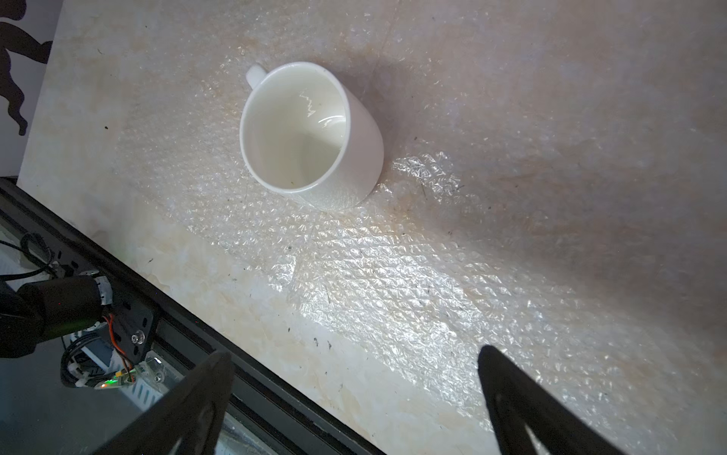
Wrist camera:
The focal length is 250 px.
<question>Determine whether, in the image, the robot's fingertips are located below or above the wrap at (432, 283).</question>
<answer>Below.</answer>
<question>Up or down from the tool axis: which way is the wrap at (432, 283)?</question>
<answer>Down.</answer>
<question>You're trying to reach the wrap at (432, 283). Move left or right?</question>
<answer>Right.</answer>
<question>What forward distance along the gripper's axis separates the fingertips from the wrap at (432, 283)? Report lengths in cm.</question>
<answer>About 11.4 cm.</answer>
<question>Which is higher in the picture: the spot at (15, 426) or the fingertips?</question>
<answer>The fingertips.</answer>
